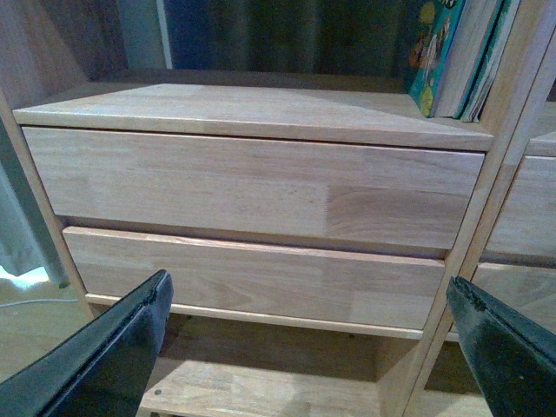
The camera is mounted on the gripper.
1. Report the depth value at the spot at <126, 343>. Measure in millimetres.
Approximately 76 millimetres.
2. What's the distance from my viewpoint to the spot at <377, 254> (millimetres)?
Looks like 464 millimetres.
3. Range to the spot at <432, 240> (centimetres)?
The spot at <432, 240> sits about 43.0 centimetres away.
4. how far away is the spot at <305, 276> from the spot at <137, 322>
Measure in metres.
0.418 metres or so.
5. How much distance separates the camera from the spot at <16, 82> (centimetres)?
Roughly 43.9 centimetres.
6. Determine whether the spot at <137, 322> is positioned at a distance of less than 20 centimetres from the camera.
yes
